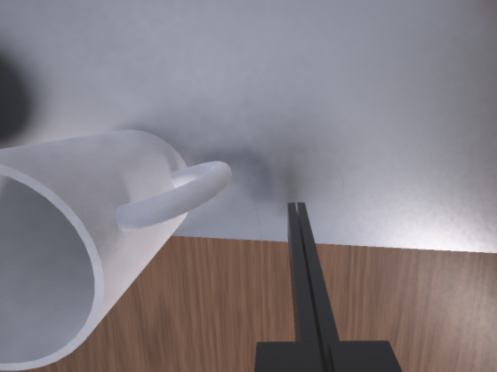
- I want to know the distance between the gripper fingertips and the mug at <52, 249>. [meters]
- 0.131 metres
- how much further does the gripper need to advance to be level with the spot at pixel <475, 146>
[meters]
- 0.019 metres
- Is the fingertip distance to the spot at pixel <304, 179> shorter than 0.01 metres?
- No
- If I wanted my jaws lined up with the spot at pixel <475, 146>, how far would I slide sideways? [meters]
- Right by 0.111 metres
